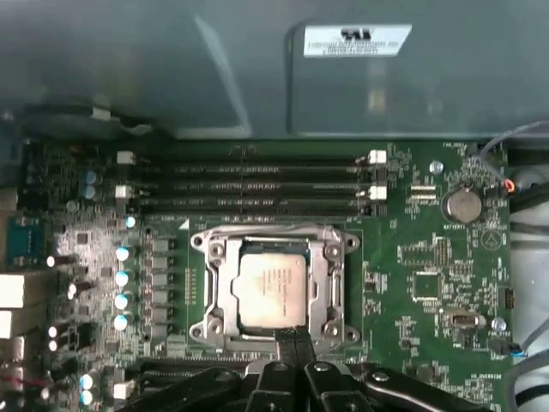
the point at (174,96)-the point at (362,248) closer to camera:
point at (174,96)
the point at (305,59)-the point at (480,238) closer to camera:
point at (305,59)
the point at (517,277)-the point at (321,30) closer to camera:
point at (321,30)
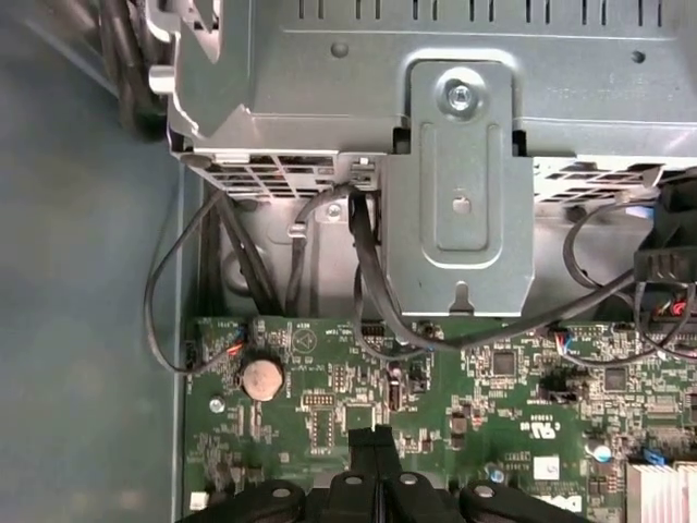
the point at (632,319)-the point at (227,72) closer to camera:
point at (227,72)
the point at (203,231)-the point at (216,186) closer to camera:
point at (216,186)
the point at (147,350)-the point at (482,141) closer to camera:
point at (482,141)
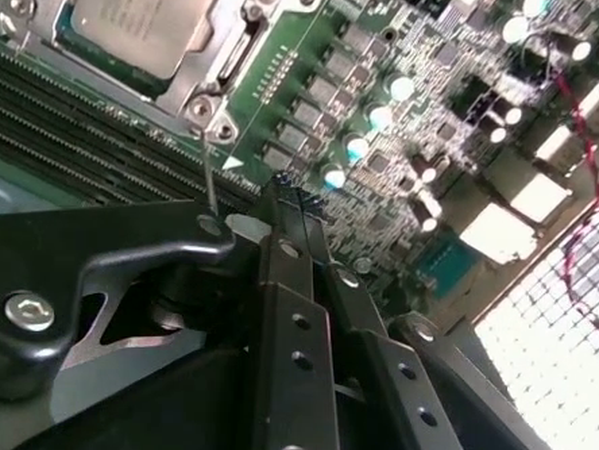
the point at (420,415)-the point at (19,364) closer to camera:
point at (19,364)
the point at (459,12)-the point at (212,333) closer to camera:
point at (212,333)
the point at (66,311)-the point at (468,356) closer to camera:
point at (66,311)
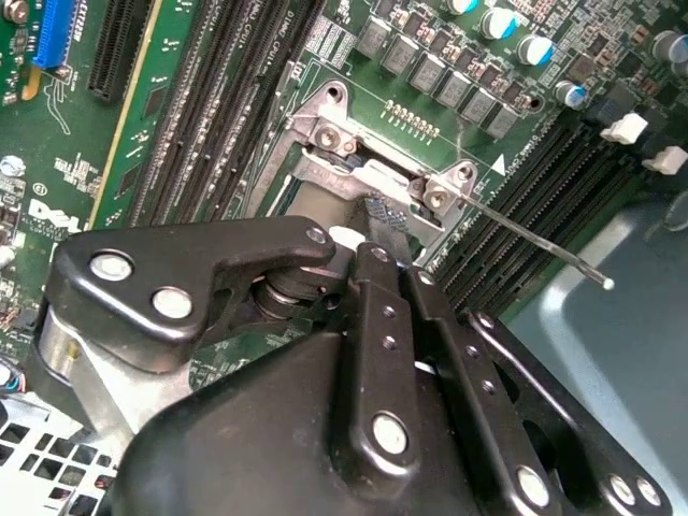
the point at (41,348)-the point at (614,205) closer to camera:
point at (41,348)
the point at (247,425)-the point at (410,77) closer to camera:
point at (247,425)
